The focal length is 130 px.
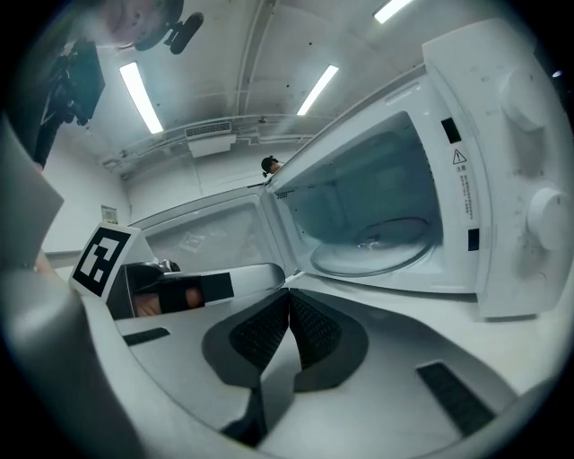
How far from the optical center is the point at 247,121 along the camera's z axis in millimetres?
2484

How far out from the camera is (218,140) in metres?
2.306

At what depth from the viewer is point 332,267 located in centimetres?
22.2

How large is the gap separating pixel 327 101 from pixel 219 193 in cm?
396.1

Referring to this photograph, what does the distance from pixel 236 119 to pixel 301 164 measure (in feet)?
10.495

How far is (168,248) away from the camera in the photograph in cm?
20.7

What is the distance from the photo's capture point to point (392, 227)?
28.5 cm

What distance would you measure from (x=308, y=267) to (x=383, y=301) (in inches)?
6.33

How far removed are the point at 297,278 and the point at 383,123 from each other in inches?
13.27

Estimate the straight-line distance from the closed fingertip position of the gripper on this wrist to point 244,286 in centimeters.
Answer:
3.1

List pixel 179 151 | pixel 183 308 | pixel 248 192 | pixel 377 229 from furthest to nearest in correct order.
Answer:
pixel 179 151, pixel 377 229, pixel 248 192, pixel 183 308

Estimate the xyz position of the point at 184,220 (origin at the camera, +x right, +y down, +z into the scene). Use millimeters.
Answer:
(-200, -10, 219)

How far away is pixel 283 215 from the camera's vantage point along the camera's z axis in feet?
1.011

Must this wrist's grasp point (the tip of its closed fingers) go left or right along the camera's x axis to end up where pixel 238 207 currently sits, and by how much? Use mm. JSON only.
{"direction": "left", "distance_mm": 100}

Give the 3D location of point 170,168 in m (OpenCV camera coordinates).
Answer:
(-2.695, -1.293, 2.346)

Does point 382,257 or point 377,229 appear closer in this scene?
point 382,257

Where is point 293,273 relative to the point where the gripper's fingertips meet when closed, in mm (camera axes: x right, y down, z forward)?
(16, 62, 207)

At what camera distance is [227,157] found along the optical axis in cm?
285.1

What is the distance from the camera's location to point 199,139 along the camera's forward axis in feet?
6.738

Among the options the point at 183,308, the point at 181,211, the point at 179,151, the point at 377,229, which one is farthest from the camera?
the point at 179,151

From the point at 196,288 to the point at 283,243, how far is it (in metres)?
0.228

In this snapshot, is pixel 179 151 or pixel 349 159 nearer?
pixel 349 159

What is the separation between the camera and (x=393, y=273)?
14.3 centimetres

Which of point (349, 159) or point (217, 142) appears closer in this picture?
point (349, 159)

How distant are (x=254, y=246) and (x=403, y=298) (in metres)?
0.280

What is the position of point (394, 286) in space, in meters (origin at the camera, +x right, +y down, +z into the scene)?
(0.137, 0.080, 0.144)

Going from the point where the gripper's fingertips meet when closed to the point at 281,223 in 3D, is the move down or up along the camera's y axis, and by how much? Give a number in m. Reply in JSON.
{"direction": "up", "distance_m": 0.058}
